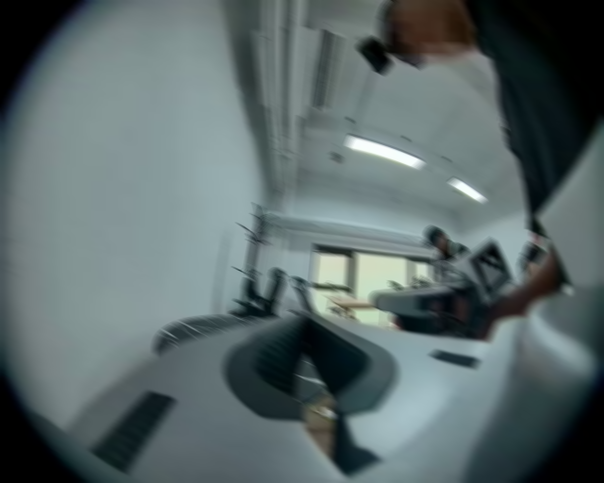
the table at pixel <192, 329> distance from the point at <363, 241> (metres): 3.01
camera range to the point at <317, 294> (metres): 2.80
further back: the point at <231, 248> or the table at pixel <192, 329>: point at <231, 248>
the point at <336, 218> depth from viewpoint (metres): 2.76
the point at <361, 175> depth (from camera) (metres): 2.84
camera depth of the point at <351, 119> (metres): 1.74
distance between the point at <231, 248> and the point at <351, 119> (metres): 2.58
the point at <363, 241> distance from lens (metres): 2.86
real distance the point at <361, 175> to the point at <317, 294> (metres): 2.75
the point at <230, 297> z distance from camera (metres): 1.64
